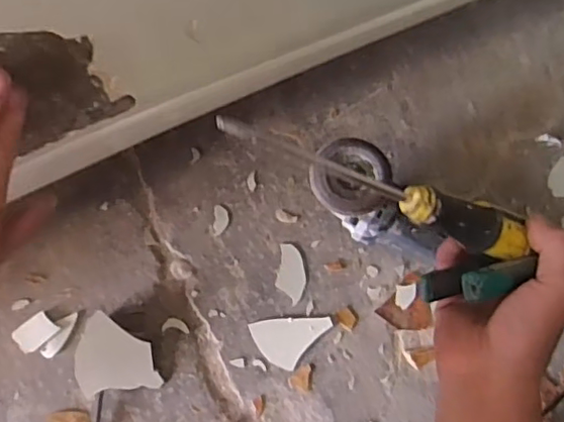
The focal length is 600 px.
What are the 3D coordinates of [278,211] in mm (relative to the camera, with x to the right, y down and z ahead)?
(-4, 2, 765)

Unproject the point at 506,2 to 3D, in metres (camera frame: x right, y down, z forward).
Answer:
(0.311, -0.285, 0.863)

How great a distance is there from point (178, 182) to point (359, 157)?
24.3 centimetres

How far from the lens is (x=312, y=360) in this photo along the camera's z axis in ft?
2.300

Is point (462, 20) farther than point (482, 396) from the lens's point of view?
Yes

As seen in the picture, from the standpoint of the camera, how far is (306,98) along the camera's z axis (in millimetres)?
819

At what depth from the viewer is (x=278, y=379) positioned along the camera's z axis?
0.699 m

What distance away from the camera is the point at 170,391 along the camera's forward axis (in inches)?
27.49

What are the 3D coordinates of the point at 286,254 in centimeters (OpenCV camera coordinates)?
(0.6, 5.5, 74.6)

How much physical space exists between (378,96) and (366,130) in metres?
0.053

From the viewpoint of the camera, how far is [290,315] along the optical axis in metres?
0.720

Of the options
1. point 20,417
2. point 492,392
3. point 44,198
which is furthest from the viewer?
point 44,198

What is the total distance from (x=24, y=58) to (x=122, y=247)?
421 millimetres

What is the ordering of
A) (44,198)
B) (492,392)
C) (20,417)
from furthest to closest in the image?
(44,198)
(20,417)
(492,392)

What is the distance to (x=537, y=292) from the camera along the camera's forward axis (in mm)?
348

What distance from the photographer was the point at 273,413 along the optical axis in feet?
2.258

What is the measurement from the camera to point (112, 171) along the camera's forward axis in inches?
31.30

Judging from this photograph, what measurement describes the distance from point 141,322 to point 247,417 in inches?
6.69

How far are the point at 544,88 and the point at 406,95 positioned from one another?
0.186m

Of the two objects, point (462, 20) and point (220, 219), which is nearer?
point (220, 219)

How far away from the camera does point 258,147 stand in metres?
0.794

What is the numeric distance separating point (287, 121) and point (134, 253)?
26.0 cm
